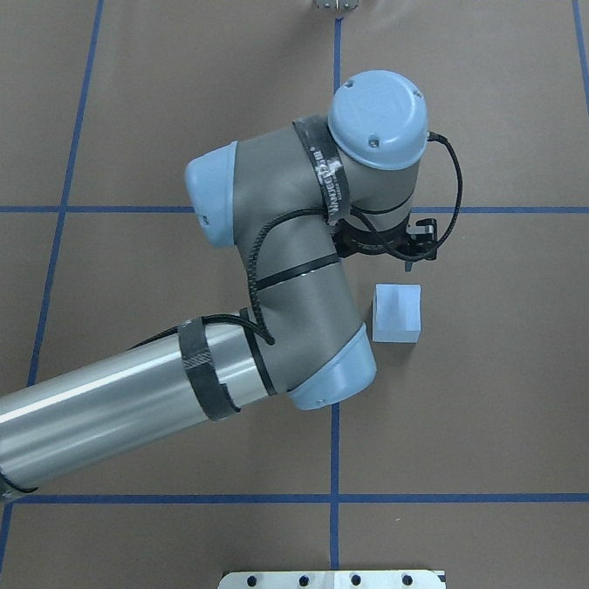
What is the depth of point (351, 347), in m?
0.476
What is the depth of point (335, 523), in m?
0.750
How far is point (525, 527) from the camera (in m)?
0.749
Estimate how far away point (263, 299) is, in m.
0.478
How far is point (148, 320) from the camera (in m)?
0.832
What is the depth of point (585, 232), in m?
0.893
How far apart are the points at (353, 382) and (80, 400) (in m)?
0.202
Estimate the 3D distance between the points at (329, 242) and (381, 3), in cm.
70.0
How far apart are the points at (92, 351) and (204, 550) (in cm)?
29.9
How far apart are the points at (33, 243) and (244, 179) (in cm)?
55.5
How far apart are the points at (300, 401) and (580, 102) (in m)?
0.745
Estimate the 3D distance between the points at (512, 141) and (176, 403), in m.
0.689
